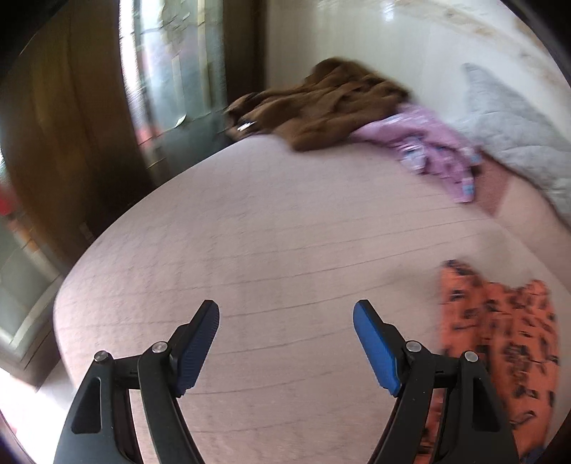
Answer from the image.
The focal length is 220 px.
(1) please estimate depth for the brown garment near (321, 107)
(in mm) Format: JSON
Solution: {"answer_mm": 419}
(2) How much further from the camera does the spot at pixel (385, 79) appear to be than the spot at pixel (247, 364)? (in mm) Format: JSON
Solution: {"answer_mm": 356}
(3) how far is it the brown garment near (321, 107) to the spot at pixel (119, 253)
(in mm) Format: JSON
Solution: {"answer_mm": 482}
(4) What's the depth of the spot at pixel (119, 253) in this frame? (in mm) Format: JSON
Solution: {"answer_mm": 235}
